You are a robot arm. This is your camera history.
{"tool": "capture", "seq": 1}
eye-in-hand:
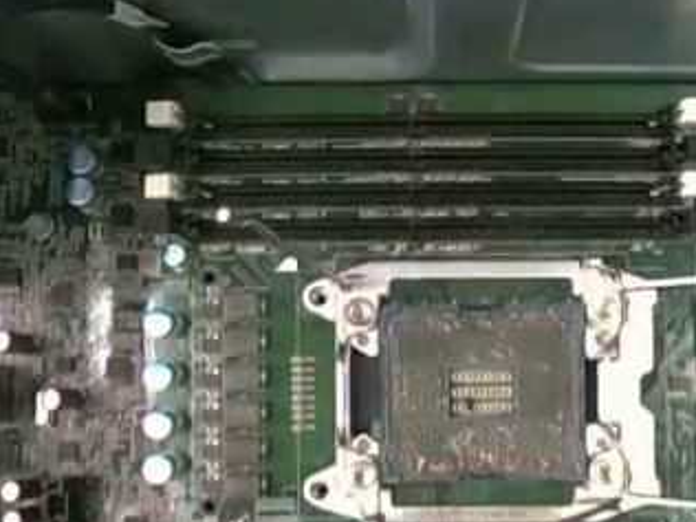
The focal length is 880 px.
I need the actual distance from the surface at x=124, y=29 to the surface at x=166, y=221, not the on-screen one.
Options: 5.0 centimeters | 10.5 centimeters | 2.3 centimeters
5.0 centimeters
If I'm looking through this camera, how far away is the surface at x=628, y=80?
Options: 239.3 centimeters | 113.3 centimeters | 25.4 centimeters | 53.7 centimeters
25.4 centimeters
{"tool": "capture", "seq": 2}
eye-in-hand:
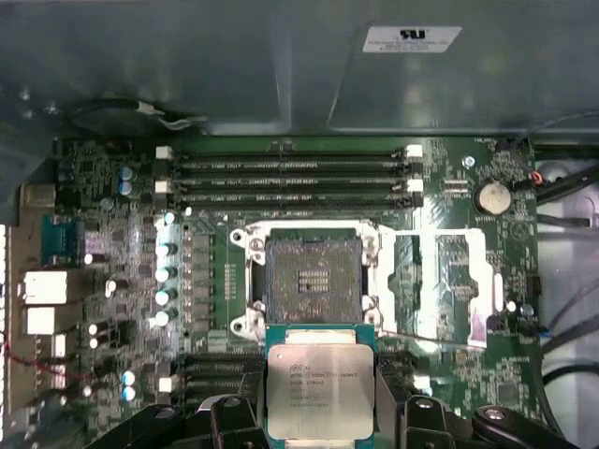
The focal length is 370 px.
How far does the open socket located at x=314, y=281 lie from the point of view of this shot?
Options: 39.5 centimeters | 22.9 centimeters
22.9 centimeters
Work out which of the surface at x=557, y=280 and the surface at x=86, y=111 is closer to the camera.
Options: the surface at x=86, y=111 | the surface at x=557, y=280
the surface at x=86, y=111
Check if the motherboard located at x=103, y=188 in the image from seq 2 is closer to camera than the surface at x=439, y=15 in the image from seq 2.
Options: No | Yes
No
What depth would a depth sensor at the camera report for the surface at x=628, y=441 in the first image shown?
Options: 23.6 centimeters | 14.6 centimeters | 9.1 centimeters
23.6 centimeters
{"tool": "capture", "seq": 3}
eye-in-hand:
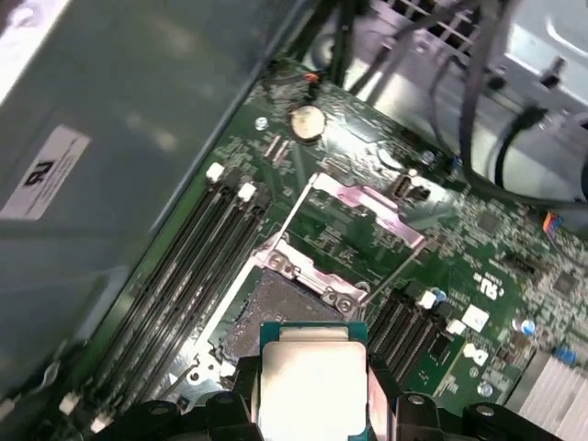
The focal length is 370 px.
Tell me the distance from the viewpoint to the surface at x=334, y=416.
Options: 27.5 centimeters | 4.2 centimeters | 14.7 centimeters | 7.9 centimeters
14.7 centimeters
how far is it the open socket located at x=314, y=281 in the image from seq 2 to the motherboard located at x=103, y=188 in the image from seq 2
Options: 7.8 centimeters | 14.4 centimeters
14.4 centimeters
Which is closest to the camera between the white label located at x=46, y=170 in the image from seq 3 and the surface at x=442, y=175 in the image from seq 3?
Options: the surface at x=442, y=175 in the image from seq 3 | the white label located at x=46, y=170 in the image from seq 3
the white label located at x=46, y=170 in the image from seq 3
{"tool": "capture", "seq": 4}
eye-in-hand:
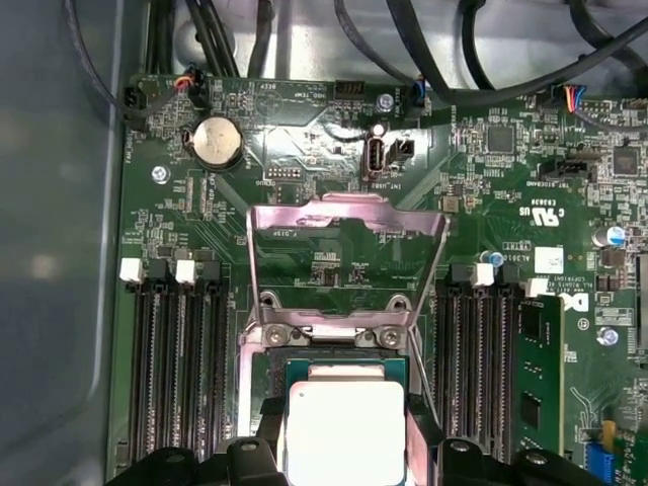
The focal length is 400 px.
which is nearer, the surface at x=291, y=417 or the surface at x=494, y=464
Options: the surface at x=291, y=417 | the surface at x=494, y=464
the surface at x=494, y=464
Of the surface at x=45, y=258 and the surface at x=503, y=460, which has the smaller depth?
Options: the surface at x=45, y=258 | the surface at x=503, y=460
the surface at x=45, y=258
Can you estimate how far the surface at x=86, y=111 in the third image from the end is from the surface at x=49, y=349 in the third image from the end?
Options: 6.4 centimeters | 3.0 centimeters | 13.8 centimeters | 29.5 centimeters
13.8 centimeters
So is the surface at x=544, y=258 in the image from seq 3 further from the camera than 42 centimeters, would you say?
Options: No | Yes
No
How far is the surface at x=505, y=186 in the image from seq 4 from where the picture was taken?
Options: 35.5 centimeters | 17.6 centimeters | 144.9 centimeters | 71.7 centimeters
17.6 centimeters
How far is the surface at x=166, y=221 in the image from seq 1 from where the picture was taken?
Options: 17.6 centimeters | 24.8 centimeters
24.8 centimeters
